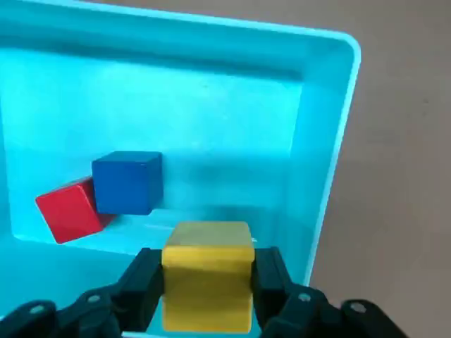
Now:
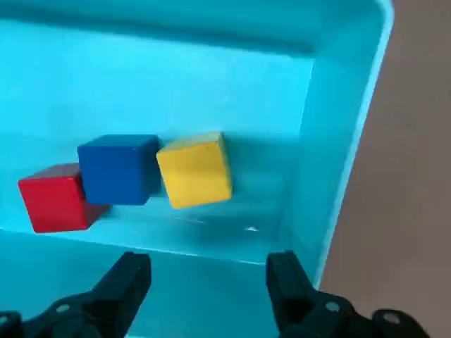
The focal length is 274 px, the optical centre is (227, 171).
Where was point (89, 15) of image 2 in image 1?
[106, 47]
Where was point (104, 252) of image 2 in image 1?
[111, 259]
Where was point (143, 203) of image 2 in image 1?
[147, 214]
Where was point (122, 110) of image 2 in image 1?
[131, 128]
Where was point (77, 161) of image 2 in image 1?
[90, 175]
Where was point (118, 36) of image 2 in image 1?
[129, 64]
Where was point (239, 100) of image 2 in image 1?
[237, 120]
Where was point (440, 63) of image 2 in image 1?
[413, 89]
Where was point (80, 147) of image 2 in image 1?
[95, 162]
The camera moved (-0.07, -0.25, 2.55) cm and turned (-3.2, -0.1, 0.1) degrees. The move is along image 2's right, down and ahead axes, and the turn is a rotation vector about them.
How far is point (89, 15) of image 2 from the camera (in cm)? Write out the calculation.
Same point in image 1: (106, 47)
Lens distortion: small
With the camera's turn undone = (106, 47) rotated by (3.2, 0.1, -0.1) degrees = (103, 28)
Shift in x = 103 - 89 = 14 px
Pixels from centre = 103 - 227 = -124 px
Depth = (focal length * move right - pixels from centre * move ahead) / shift = (274 * (-0.07) - (-124) * 2.55) / 14 = (-19.18 - (-316.2)) / 14 = 297.02 / 14 = 21.2 cm
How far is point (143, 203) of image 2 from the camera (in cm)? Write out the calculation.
Same point in image 1: (147, 214)
Lens distortion: small
With the camera's turn undone = (147, 214) rotated by (3.2, 0.1, -0.1) degrees = (148, 199)
Shift in x = 148 - 143 = 5 px, too small to triangulate
Estimated depth: about 22.2 cm
